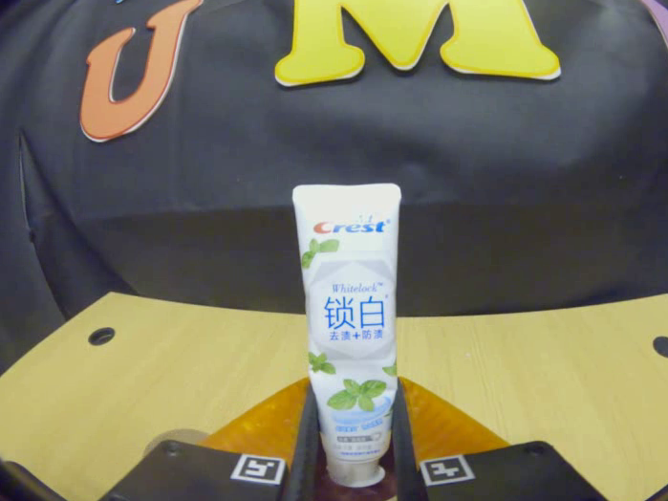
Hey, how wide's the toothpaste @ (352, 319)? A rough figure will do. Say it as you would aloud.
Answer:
three centimetres
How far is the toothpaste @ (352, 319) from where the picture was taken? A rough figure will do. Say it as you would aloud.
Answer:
eleven centimetres
